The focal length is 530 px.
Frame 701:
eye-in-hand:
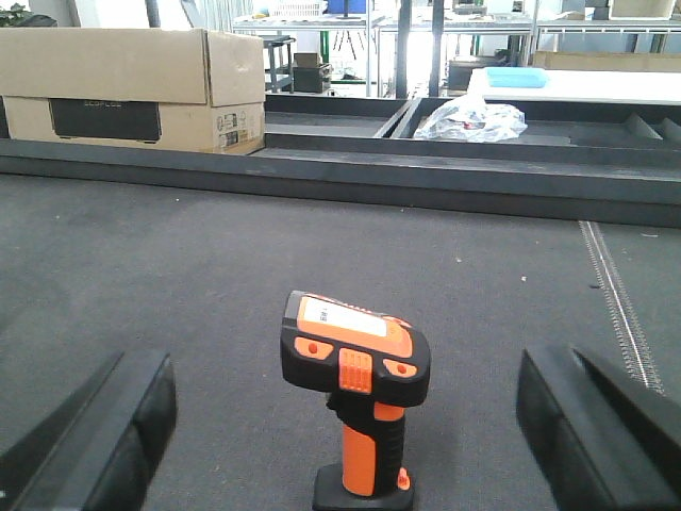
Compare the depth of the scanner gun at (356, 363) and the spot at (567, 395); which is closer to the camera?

The spot at (567, 395)

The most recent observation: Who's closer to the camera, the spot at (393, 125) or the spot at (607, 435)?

The spot at (607, 435)

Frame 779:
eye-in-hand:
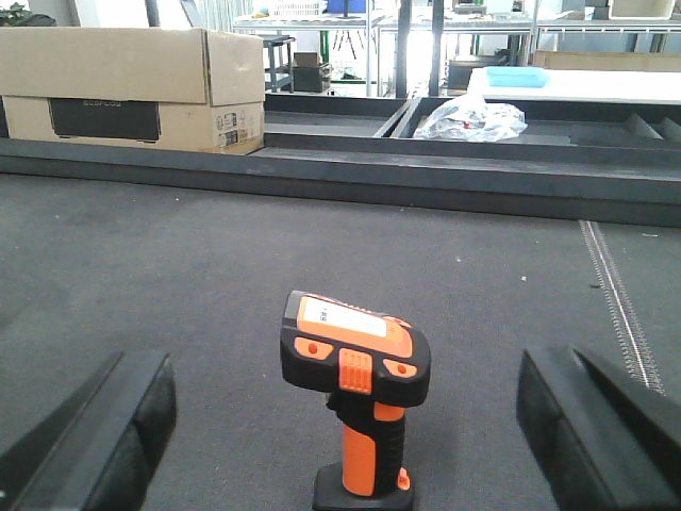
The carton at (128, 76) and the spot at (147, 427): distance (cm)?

105.0 cm

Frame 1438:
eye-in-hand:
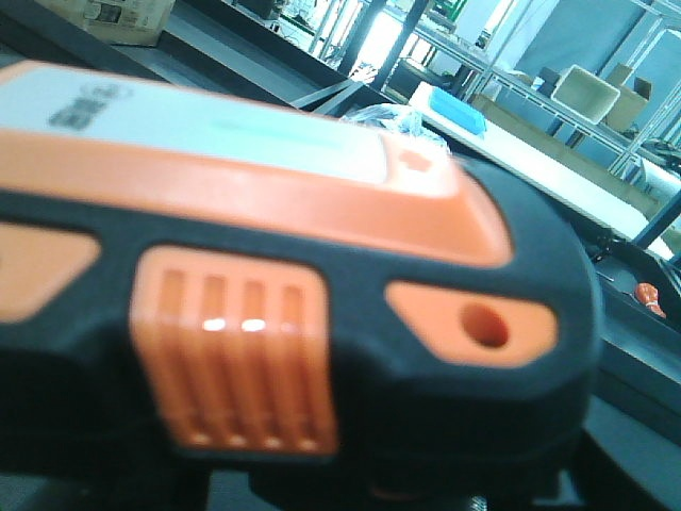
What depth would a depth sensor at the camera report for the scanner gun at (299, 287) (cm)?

5.7 cm

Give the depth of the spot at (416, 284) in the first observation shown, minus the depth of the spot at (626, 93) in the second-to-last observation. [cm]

-119.6 cm

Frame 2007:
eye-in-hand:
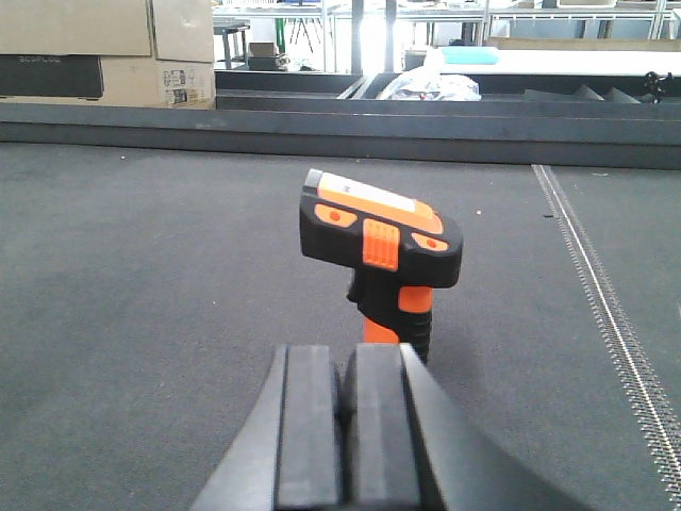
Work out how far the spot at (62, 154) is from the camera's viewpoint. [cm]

100.3 cm

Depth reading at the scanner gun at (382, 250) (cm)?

29.8 cm

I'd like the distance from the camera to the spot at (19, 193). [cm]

82.7 cm

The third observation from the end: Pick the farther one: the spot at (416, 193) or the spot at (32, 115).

The spot at (32, 115)

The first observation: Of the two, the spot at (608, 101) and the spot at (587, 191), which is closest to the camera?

The spot at (587, 191)

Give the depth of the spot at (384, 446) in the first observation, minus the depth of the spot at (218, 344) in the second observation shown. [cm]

-23.6 cm

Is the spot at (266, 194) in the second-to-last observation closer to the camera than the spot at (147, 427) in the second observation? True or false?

True

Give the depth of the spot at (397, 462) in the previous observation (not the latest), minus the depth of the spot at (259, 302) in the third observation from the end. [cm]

-63.2 cm

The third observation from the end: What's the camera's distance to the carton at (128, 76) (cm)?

101.9 cm

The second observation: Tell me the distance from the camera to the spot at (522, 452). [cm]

46.6 cm

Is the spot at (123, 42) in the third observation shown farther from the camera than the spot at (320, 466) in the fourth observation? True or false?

True

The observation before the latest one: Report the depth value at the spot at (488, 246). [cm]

6.7 cm

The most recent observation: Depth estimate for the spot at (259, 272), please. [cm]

59.3 cm

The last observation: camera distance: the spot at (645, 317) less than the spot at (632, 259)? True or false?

True

